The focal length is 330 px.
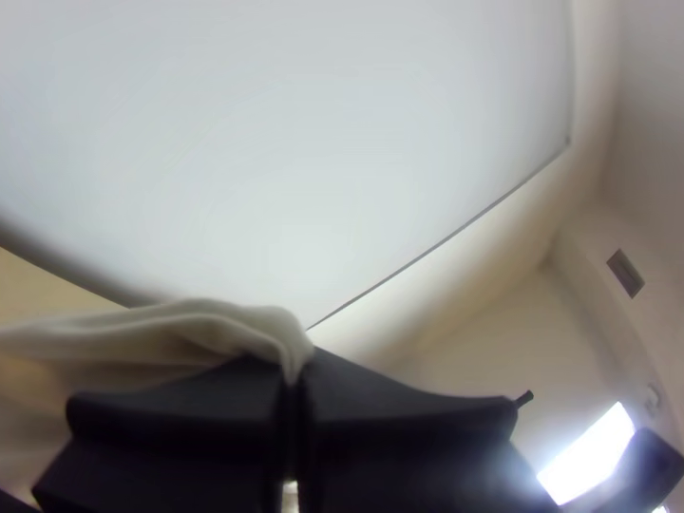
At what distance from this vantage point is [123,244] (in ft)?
1.70

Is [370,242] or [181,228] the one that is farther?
[370,242]

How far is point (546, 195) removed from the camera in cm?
110.3

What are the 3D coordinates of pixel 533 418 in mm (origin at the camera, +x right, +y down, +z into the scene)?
(1114, 876, 1447)

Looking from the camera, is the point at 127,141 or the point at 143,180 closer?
the point at 127,141

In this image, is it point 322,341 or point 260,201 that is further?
point 322,341

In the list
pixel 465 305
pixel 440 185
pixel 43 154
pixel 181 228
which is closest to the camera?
pixel 43 154

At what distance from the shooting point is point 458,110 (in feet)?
2.06

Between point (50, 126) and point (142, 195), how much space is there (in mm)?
205

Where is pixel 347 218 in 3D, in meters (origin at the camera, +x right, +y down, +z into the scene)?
(0.013, -0.087, 0.741)

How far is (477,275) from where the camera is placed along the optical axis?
4.363ft

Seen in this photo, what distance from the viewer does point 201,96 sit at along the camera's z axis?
40.3cm

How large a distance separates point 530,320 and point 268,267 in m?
1.59

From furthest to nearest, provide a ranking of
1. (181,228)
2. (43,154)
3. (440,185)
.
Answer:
(440,185)
(181,228)
(43,154)

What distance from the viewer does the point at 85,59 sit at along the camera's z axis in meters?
0.27

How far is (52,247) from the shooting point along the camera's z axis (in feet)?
1.42

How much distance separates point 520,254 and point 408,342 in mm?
712

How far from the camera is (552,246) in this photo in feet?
5.24

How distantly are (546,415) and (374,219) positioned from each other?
5.313 ft

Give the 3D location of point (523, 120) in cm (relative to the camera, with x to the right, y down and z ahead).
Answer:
(50.4, -36.1, 73.3)

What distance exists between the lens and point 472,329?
1738 mm

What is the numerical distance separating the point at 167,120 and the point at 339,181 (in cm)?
35.3

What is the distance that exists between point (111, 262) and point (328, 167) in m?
0.47
